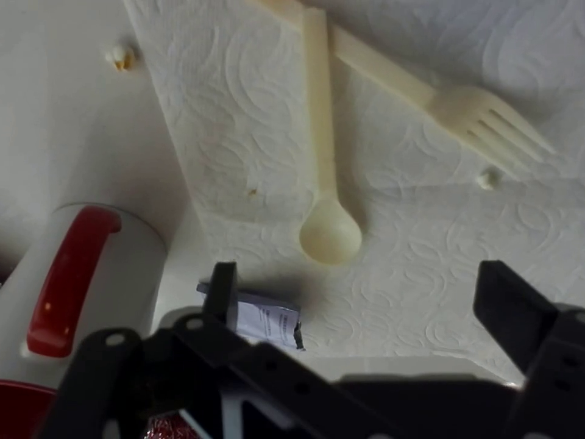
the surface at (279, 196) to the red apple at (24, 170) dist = not in this picture
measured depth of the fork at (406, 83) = 0.187 metres
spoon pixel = (325, 158)
